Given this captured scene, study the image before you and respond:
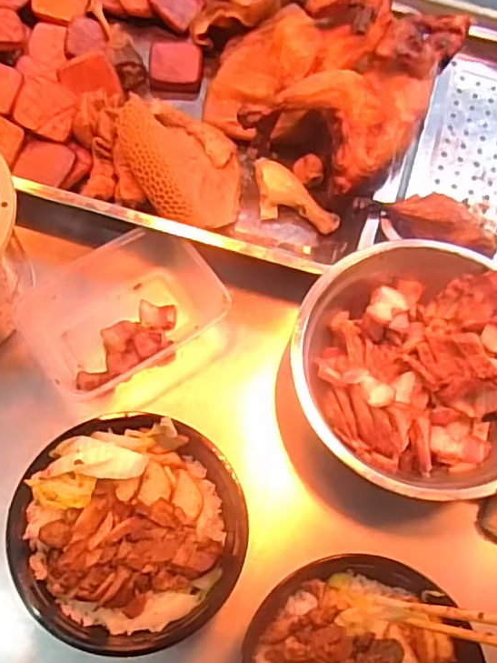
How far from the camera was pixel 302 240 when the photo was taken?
0.611 metres

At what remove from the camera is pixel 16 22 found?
2.157ft

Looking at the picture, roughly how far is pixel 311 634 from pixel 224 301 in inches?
10.96

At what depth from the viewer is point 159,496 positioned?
17.56 inches

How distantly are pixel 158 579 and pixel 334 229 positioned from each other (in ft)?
1.181

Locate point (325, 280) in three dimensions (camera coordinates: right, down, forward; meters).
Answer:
(0.064, -0.041, 0.524)

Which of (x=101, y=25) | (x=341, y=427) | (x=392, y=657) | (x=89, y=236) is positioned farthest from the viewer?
(x=101, y=25)

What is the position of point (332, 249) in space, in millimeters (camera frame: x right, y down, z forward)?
(81, -77, 607)

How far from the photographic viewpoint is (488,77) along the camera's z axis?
0.691 m

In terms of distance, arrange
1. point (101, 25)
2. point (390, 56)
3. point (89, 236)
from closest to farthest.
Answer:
point (390, 56), point (89, 236), point (101, 25)

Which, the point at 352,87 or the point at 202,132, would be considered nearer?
the point at 352,87

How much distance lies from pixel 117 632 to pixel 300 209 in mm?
407

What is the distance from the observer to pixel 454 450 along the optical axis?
0.519m

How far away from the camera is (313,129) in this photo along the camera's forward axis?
2.068 feet

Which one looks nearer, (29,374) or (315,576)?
(315,576)

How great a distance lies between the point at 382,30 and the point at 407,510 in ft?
1.397

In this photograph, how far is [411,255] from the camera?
570mm

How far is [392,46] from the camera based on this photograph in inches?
22.20

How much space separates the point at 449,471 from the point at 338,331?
0.497ft

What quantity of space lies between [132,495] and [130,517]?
0.018m

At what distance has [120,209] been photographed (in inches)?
22.23

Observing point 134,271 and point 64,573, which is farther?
point 134,271

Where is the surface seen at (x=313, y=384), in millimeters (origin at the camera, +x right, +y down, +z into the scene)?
(53, 44, 507)
